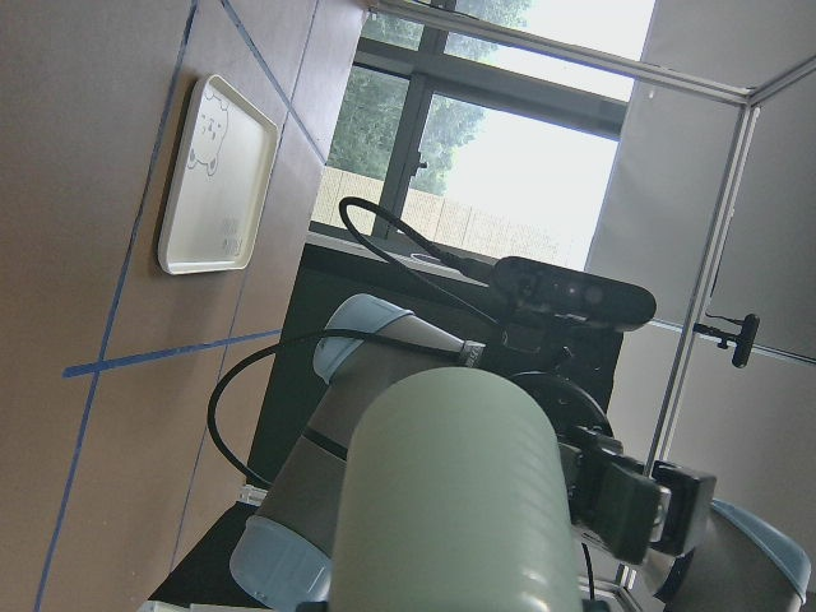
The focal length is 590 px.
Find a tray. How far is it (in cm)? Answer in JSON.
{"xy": [225, 160], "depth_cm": 74.7}
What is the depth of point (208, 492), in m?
1.092
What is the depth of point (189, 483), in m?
0.961
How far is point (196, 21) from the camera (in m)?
0.585
